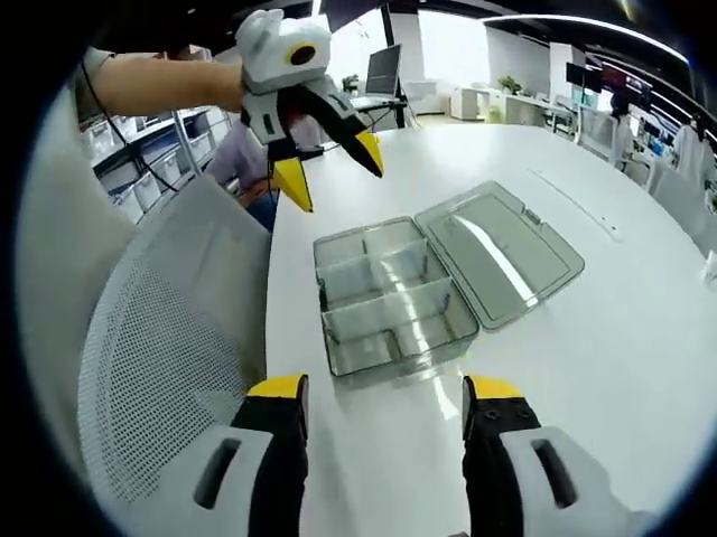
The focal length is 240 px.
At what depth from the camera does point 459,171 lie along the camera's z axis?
448mm

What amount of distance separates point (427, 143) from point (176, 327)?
0.703 meters

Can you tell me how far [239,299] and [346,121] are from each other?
0.249 meters

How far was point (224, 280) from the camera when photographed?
0.866ft

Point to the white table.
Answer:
(605, 357)

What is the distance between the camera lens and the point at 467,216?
253mm

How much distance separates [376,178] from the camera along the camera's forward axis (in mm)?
461

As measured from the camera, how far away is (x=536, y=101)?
7.536ft

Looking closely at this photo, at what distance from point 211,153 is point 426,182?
2774 millimetres

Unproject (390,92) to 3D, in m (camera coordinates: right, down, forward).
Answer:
(0.051, -0.685, 0.703)

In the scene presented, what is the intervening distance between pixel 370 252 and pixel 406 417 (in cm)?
19.3

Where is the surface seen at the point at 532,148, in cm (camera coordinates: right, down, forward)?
(51.1, -41.0, 57.2)

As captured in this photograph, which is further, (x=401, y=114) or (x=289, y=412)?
(x=401, y=114)

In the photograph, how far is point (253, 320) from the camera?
0.272m

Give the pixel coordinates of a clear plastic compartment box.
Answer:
(381, 295)

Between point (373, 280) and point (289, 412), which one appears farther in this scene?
point (373, 280)

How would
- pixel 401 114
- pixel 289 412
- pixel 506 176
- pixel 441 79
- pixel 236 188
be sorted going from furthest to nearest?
1. pixel 441 79
2. pixel 236 188
3. pixel 401 114
4. pixel 506 176
5. pixel 289 412

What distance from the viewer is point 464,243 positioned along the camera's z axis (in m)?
0.235

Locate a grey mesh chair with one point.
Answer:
(168,324)

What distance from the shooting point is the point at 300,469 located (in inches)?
2.44
